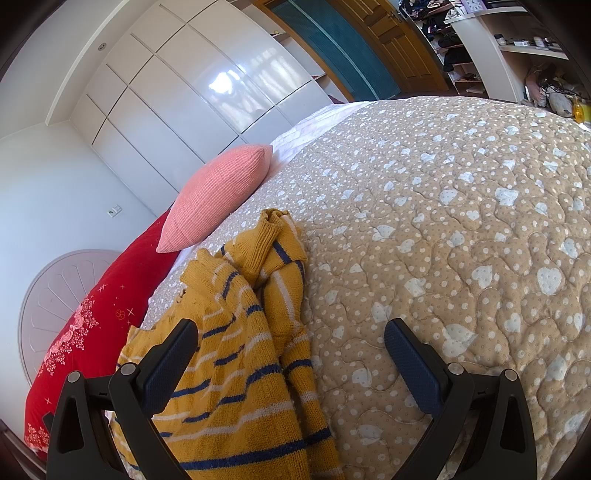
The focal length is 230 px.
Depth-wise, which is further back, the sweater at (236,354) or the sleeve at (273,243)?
The sleeve is the more distant one.

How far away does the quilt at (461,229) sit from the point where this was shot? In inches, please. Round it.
About 4 in.

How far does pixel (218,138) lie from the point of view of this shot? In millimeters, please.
Around 1808 mm.

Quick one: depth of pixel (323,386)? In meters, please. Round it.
Depth: 0.11 m.

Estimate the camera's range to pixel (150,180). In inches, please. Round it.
Roughly 76 in from the viewpoint.

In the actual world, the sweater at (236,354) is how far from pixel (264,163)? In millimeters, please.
That's roughly 492 mm.

